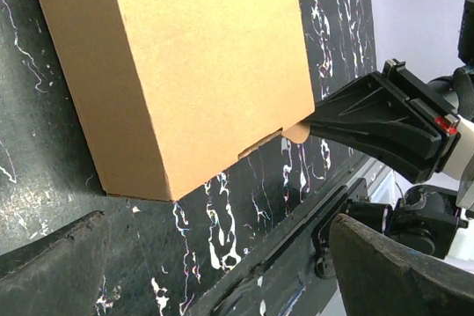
From the tips of the fingers, how far forward along the approach axis is the cardboard at 178,31?

10.4 cm

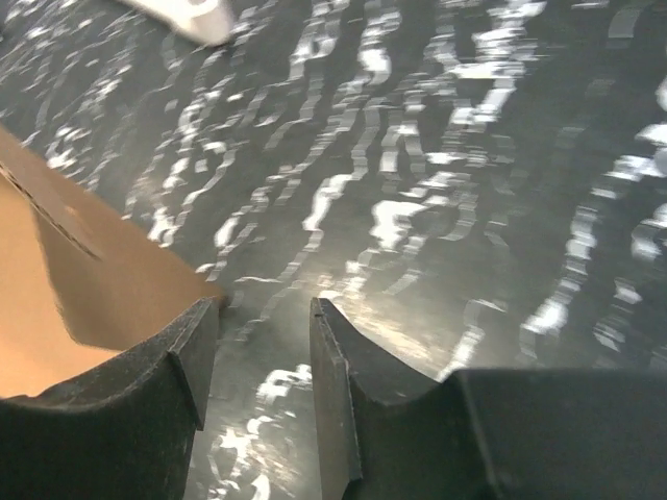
From the tips of the fingers, how far forward along the approach axis is the paper box at 5,281?

15.4 cm

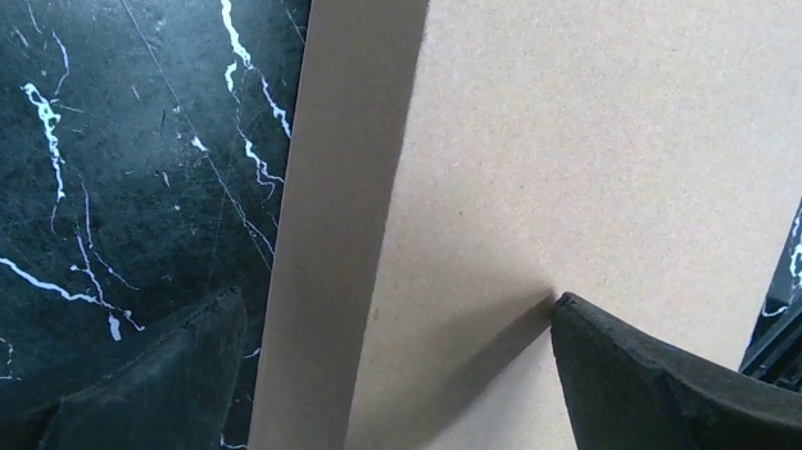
From the tips of the fingers, how far forward along the approach axis is the cardboard at 571,80?

3.2 cm

